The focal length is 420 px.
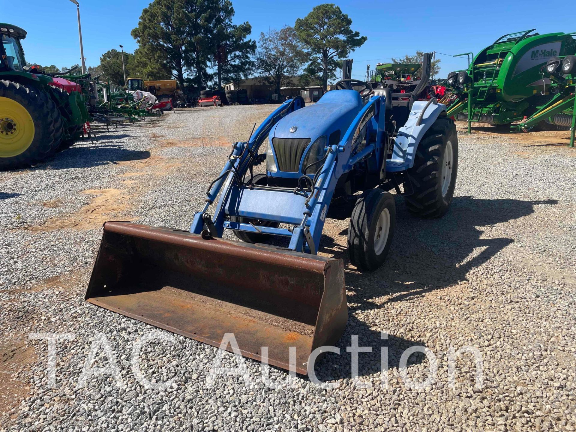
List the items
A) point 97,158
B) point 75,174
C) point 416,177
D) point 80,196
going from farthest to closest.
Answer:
point 97,158 → point 75,174 → point 80,196 → point 416,177

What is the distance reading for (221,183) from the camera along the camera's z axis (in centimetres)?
408

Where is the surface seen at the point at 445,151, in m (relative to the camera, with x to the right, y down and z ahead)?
(2.13, -0.87, 5.66)

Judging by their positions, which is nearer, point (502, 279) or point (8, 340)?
point (8, 340)

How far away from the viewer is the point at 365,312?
330 cm

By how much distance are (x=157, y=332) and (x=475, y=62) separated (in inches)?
572

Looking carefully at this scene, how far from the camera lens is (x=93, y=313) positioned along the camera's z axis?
11.0 ft

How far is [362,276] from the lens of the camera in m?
3.90

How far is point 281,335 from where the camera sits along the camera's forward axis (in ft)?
9.45

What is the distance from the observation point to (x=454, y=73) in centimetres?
1398

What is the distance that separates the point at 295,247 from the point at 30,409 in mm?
1909

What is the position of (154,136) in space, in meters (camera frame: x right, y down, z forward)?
(-4.87, -2.90, 15.33)

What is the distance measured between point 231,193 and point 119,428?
7.18 ft

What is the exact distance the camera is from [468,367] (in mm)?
2641

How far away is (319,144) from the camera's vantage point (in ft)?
12.7

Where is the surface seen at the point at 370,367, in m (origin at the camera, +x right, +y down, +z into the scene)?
(0.52, 0.96, 2.66)

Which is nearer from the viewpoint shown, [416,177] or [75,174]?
[416,177]

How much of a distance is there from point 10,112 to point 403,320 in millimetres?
9443

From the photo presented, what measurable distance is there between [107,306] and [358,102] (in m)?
3.14

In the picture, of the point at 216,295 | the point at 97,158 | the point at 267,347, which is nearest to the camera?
the point at 267,347

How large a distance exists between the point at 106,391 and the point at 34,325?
45.2 inches

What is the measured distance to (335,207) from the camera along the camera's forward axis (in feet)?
14.1
